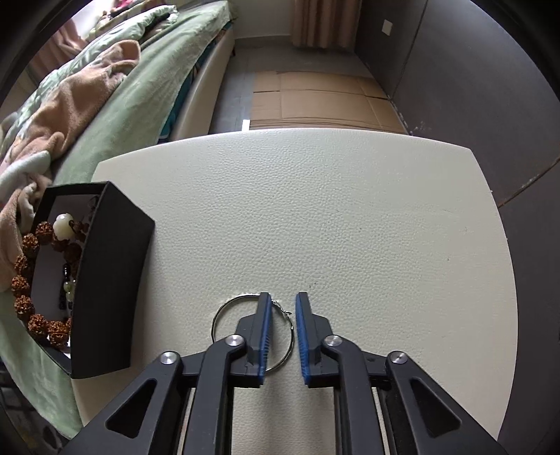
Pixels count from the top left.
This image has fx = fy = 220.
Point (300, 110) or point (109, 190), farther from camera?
point (300, 110)

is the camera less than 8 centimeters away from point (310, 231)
no

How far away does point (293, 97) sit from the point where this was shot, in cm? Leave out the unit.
80.7

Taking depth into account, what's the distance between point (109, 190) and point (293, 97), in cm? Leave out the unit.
96.4

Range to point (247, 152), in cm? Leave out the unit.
16.1

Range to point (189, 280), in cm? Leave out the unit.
13.1

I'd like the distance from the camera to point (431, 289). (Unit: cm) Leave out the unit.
12.4

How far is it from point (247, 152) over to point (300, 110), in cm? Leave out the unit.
78.8

